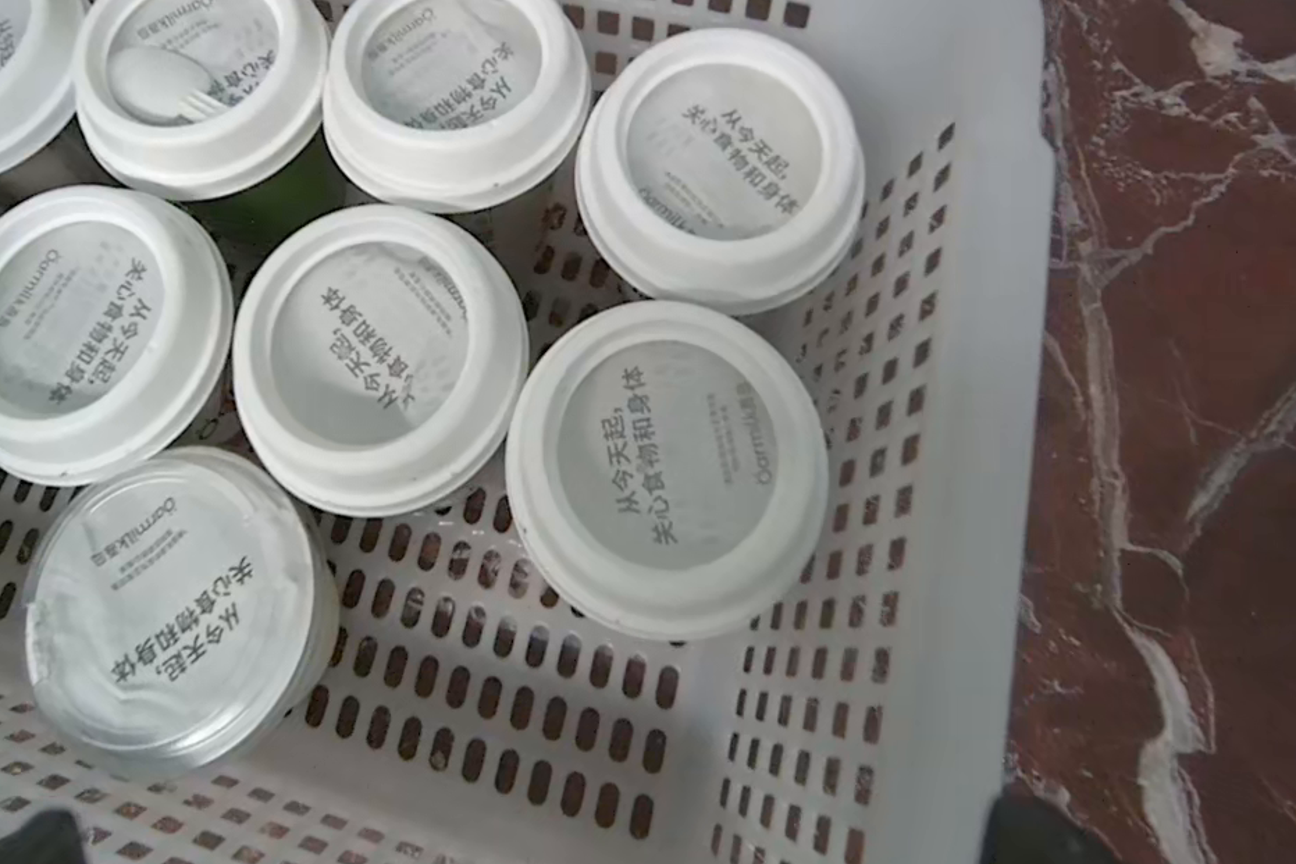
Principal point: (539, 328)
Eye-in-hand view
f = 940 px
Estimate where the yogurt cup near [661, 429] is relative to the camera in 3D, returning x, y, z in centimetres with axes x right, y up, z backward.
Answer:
3.0, -2.5, -22.0
